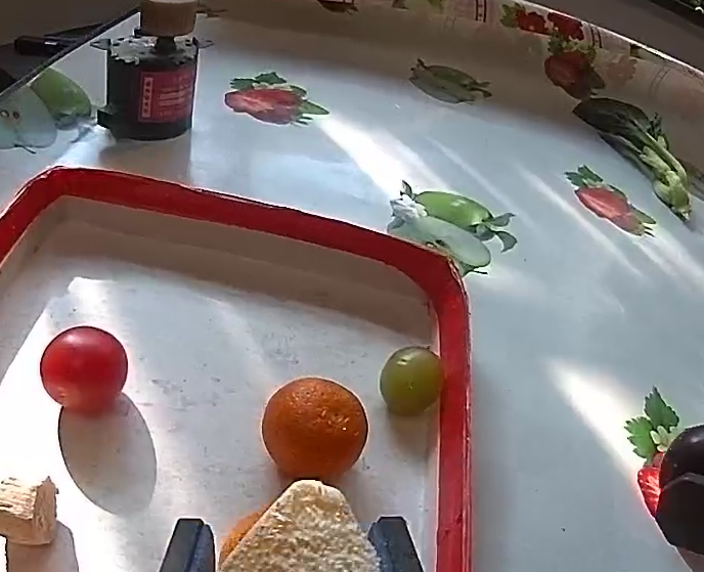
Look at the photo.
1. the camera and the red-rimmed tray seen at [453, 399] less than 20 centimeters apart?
Nope.
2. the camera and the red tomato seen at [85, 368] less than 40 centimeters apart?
Yep.
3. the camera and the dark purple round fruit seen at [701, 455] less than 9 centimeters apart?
Nope.
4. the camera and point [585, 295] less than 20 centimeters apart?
Nope.
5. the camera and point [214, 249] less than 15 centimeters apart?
Nope.
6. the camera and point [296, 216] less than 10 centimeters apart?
Nope.
